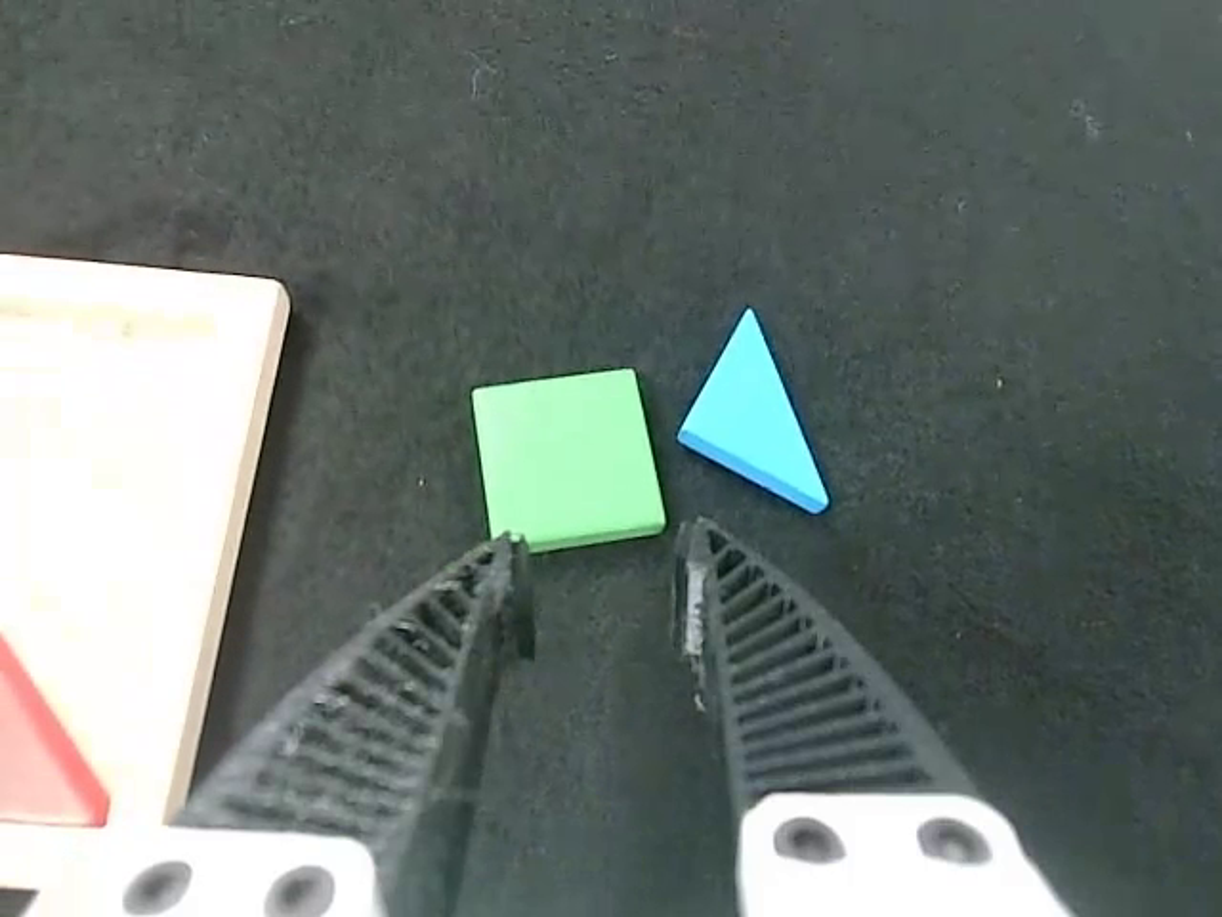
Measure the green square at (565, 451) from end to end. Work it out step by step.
Real span ≈ 3.6 cm
Edge pixels: (555, 378), (580, 545)
Span in the image = √((580 − 555)² + (545 − 378)²) = 169 px
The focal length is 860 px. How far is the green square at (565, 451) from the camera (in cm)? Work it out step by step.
Distance = focal length × real span / span in the image = 860 × 3.6 / 169 = 18.3 cm
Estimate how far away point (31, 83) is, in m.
0.218
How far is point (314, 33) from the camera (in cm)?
22.9
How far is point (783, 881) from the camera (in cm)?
7.3
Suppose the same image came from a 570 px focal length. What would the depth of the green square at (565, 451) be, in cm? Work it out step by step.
Distance = focal length × real span / span in the image = 570 × 3.6 / 169 = 12.1 cm
